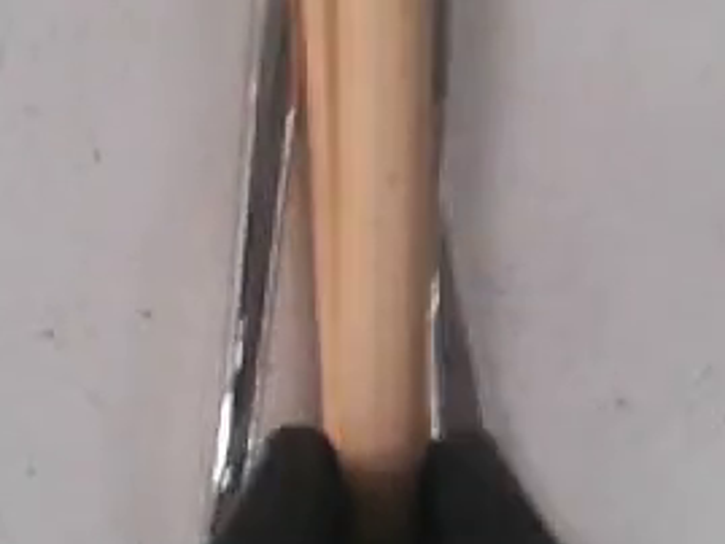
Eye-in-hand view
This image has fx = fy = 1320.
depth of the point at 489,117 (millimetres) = 198
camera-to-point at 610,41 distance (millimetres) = 204
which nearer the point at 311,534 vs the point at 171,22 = point at 311,534
